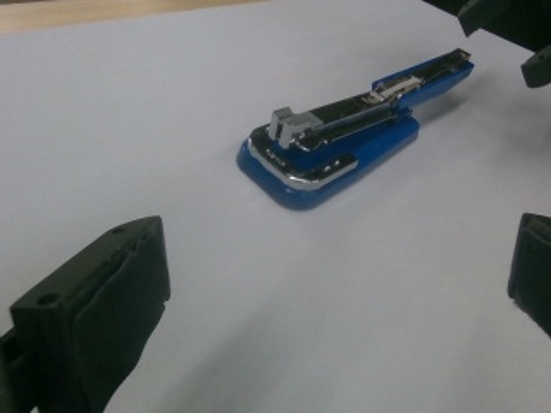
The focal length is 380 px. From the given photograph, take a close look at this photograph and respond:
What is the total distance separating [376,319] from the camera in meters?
0.163

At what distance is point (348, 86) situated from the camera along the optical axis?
1.009ft

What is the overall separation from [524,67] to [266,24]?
23.7cm

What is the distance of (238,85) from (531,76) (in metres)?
0.199

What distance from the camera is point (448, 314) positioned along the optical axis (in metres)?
0.170

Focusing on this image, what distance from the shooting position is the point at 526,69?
229 millimetres

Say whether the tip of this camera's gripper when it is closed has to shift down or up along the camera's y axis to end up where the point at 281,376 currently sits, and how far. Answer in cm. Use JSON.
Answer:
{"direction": "down", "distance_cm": 5.7}

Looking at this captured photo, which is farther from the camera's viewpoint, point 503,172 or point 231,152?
point 503,172

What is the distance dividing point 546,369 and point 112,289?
183 mm

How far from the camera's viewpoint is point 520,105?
1.132 ft

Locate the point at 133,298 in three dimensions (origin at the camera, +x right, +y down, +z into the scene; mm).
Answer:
(-29, 19, 79)

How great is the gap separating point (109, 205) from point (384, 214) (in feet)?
0.473

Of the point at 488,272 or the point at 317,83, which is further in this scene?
the point at 317,83

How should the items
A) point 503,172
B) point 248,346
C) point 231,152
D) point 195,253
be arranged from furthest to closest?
point 503,172 → point 231,152 → point 195,253 → point 248,346

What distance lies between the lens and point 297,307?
0.531 ft

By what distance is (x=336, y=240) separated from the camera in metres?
0.191

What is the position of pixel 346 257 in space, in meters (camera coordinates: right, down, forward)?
(0.036, 0.025, 0.185)

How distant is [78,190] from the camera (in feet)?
0.617

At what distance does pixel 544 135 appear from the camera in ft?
1.026

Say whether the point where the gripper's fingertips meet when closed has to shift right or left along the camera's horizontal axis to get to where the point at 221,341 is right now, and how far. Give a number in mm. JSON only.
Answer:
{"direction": "left", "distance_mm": 38}

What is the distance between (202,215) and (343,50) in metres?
0.252

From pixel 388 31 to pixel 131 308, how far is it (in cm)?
43.7

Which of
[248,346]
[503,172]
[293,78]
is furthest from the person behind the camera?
[293,78]

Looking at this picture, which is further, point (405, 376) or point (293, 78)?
point (293, 78)

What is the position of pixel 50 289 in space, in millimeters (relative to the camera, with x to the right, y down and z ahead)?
(-37, 14, 64)

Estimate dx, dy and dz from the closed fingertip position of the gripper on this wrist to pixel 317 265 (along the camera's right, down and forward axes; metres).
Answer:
(0.003, 0.021, 0.066)

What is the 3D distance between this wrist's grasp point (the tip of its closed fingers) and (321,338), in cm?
6.2
